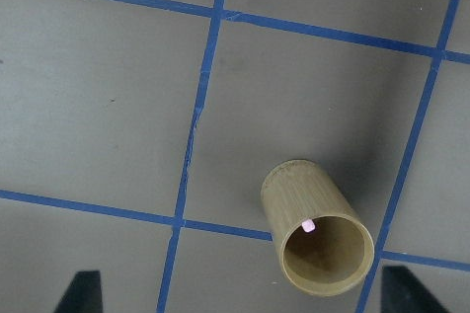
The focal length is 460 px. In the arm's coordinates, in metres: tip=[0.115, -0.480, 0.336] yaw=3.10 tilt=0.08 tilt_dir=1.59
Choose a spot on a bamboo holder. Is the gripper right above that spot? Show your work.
Bamboo holder: at (326, 260)
Where the gripper would land: (214, 108)
Offset right in the image ≈ 0.104 m
Offset up in the image ≈ -0.139 m
Image right, in the arm's axes = (cos(yaw), sin(yaw)) = (cos(3.10), sin(3.10)) = (-0.999, 0.042)
Image up, in the arm's axes = (-sin(yaw), cos(yaw)) = (-0.042, -0.999)
Move = offset right × image right + offset up × image up = 0.104 × (-0.999, 0.042) + (-0.139) × (-0.042, -0.999) = (-0.098, 0.143) m
Target = tip + move = (0.115, -0.480) + (-0.098, 0.143) = (0.017, -0.337) m
Length of the move = √((-0.098)² + 0.143²) = 0.173 m
Lined up (within 0.02 m)? 0.173 ≥ 0.02, so no
